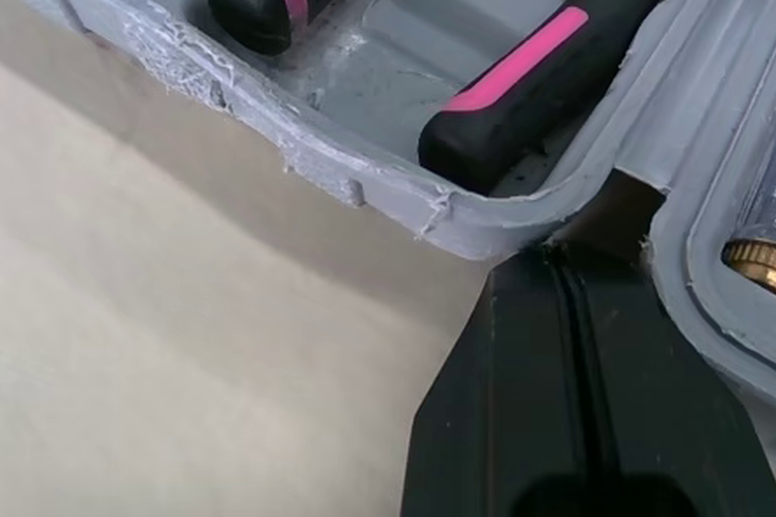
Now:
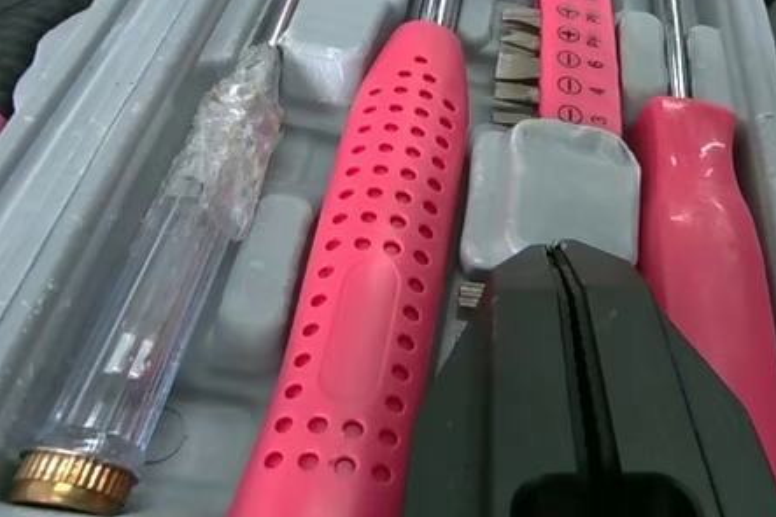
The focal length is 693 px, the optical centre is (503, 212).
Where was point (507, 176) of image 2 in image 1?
out of view
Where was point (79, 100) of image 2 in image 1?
out of view
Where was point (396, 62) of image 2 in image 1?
out of view
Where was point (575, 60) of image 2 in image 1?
out of view
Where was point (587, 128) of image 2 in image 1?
out of view
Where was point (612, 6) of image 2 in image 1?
out of view
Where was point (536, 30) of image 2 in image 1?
out of view
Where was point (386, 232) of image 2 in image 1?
out of view
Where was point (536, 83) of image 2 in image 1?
out of view
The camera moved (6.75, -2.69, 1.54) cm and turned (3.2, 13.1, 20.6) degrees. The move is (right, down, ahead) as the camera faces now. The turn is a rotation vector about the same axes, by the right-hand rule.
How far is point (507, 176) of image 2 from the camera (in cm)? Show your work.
Same point in image 1: out of view, so can't triangulate
Depth ≈ 11.6 cm
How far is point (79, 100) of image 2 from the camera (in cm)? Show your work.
Same point in image 1: out of view, so can't triangulate
Depth ≈ 10.7 cm
